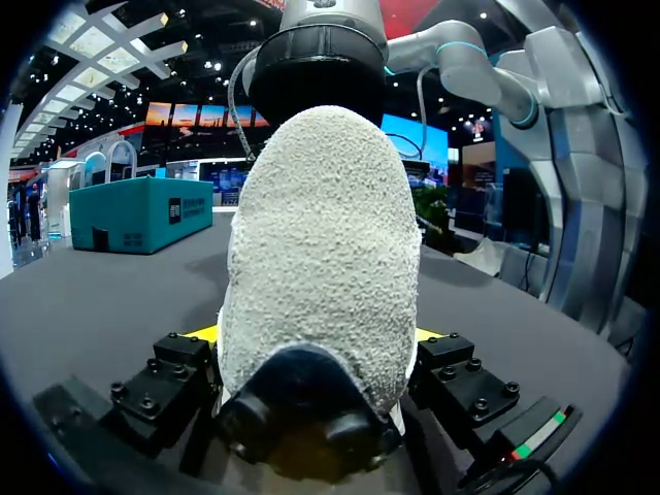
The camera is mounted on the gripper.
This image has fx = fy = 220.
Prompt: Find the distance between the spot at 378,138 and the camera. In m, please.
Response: 0.069 metres

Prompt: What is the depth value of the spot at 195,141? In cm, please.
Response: 452.7 centimetres

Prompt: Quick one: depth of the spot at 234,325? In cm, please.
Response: 6.0 centimetres

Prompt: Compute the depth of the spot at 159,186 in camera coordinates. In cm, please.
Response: 31.6 centimetres

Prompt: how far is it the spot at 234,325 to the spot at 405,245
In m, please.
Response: 0.059 metres

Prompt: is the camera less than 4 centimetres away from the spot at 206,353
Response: No

